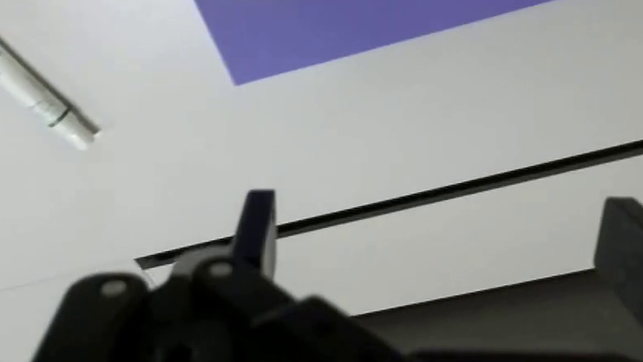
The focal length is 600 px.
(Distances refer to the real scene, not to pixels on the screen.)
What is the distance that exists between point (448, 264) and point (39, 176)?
17.53 inches

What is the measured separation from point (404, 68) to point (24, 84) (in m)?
0.327

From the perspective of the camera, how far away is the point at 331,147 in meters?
0.578

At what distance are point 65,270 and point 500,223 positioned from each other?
489mm

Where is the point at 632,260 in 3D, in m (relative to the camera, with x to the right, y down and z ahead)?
(0.074, 0.019, 0.143)

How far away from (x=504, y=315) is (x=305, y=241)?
0.818 ft

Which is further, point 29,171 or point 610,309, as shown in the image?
point 610,309

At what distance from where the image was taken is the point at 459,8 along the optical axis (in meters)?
0.482

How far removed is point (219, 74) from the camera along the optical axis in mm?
524

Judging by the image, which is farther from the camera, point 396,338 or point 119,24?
point 396,338

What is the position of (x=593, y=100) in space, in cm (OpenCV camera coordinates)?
(24.8, -7.4, 54.1)

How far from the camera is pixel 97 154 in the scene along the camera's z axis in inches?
22.98

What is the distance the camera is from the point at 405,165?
0.592m

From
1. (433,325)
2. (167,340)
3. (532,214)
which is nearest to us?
(167,340)

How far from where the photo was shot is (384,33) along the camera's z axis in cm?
49.7

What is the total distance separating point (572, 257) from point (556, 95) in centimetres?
22.9

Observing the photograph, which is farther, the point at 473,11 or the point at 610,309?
the point at 610,309

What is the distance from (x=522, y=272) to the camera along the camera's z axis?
698 millimetres

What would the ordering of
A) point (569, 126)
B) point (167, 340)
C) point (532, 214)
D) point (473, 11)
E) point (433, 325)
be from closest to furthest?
point (167, 340) → point (473, 11) → point (569, 126) → point (532, 214) → point (433, 325)

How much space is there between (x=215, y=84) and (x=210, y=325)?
439 mm

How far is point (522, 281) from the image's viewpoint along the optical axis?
70.7 centimetres

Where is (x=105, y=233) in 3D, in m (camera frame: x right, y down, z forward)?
(-0.233, 0.057, 0.656)

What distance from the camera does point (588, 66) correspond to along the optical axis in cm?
51.8
